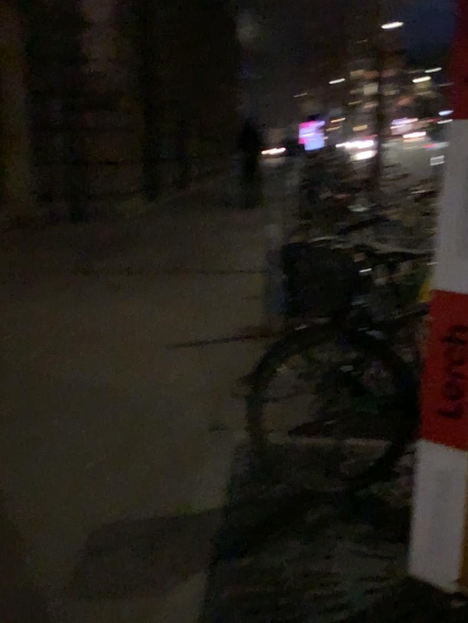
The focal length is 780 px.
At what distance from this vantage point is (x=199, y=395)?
13.9 ft

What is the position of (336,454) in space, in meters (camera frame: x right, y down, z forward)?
(0.45, 0.63, 3.39)

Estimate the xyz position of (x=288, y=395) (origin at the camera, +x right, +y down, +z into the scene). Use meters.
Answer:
(0.30, 0.46, 4.24)

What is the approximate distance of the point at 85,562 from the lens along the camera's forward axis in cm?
262

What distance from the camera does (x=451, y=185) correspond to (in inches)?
92.3

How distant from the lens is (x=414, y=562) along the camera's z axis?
2.68 metres

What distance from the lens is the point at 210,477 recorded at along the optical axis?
10.8 feet

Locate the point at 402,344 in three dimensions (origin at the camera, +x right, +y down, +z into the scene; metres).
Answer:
(0.70, 0.14, 3.25)

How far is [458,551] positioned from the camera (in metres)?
2.51

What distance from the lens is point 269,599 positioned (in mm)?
2479

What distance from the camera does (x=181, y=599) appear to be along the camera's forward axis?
2457 millimetres

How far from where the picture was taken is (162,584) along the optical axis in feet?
8.28

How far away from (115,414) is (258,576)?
1.57 meters
